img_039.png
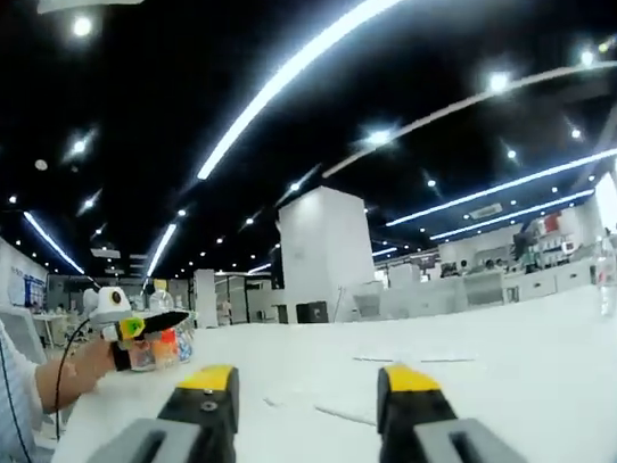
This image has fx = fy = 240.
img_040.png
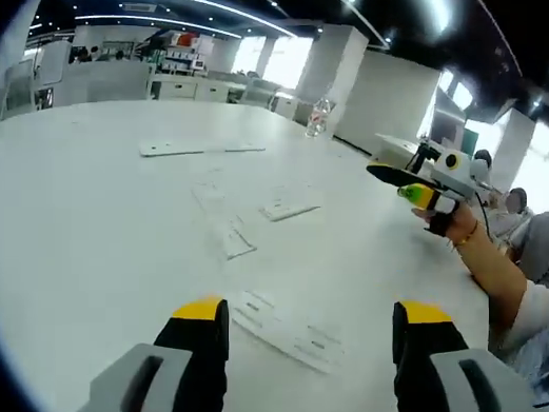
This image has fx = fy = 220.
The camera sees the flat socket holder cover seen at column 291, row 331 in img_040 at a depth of 0.5 ft.
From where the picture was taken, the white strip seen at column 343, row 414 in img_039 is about 0.7 ft away.
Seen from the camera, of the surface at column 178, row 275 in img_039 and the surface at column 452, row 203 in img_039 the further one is the surface at column 178, row 275 in img_039.
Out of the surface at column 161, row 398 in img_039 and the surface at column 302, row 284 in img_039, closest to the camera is the surface at column 161, row 398 in img_039.
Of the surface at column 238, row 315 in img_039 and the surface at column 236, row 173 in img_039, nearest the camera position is the surface at column 236, row 173 in img_039.
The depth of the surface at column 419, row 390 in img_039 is 0.2 ft.
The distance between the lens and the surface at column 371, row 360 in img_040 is 0.5 ft.
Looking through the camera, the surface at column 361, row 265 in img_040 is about 0.8 ft away.
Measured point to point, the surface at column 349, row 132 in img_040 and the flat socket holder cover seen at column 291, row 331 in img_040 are 17.6 ft apart.
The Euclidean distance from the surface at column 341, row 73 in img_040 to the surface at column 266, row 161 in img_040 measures 13.8 ft.
